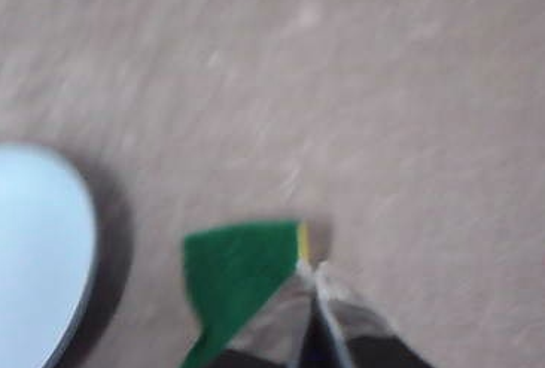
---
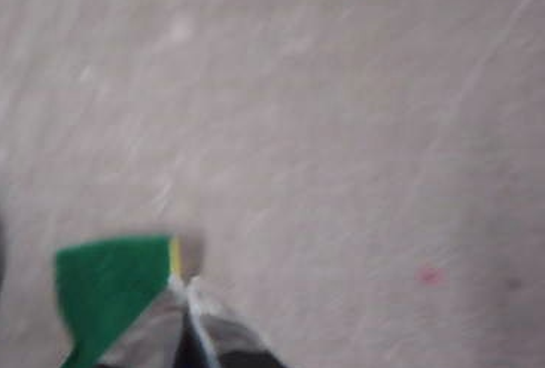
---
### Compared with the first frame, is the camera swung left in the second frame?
no

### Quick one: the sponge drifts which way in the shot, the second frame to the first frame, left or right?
right

